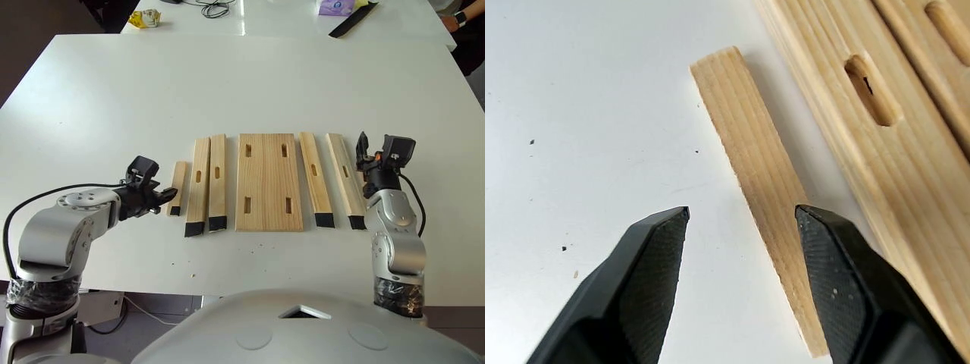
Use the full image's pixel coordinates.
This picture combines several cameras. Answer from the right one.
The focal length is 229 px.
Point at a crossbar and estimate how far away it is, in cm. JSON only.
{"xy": [759, 174], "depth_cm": 11.1}
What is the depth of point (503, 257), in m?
0.115
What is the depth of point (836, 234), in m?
0.067
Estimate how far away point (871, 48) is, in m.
0.101
